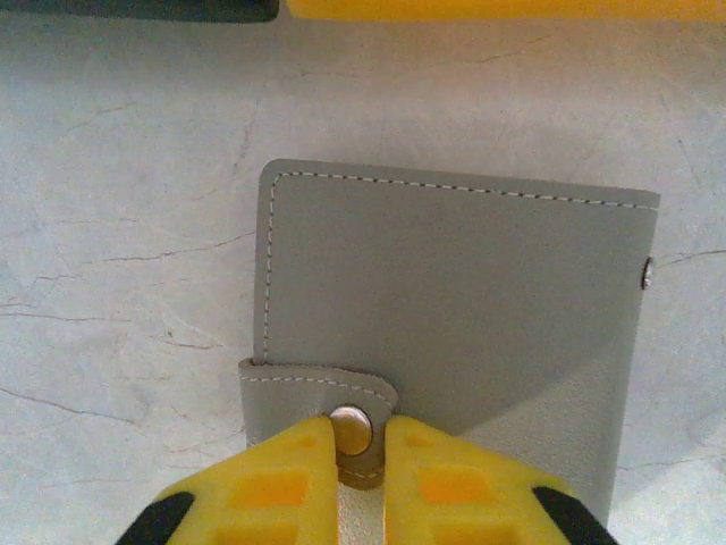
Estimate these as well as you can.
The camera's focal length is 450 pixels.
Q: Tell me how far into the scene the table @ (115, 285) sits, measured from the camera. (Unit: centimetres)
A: 10.8 cm.
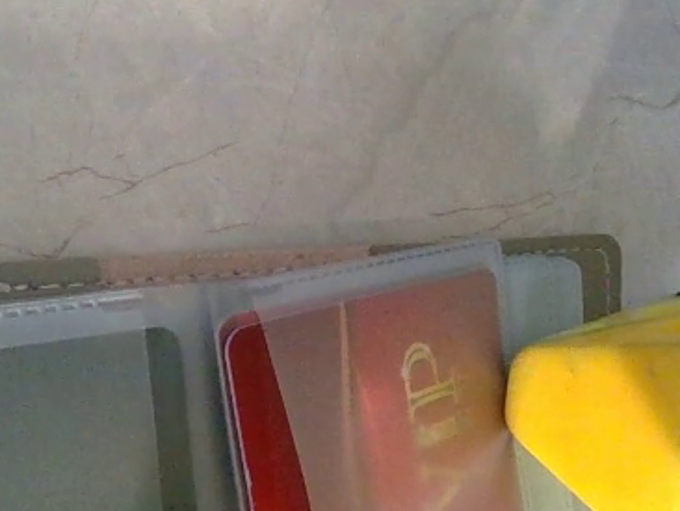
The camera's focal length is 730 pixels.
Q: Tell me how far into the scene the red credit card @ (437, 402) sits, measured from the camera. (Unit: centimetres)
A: 11.4 cm.
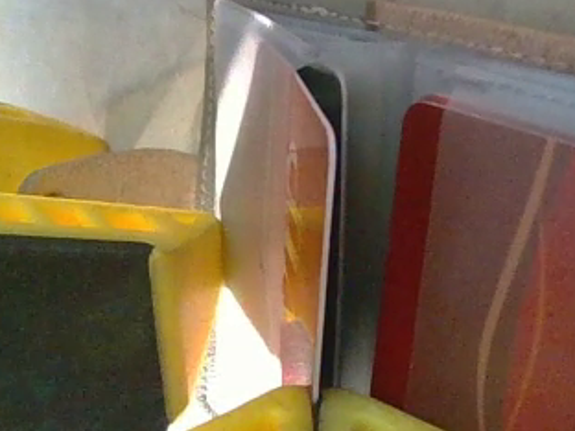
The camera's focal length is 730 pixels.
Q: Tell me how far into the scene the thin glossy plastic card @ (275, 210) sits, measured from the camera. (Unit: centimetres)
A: 12.4 cm.
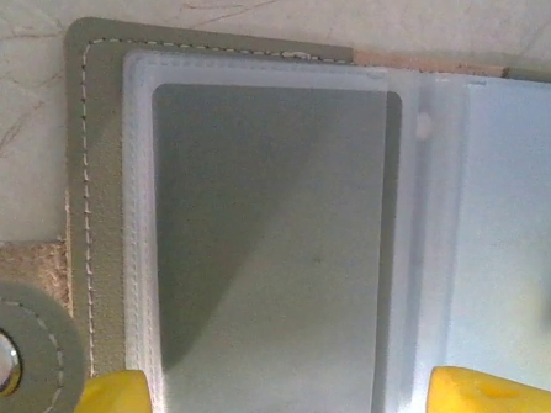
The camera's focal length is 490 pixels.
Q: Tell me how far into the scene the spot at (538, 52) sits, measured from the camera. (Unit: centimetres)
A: 13.1 cm.
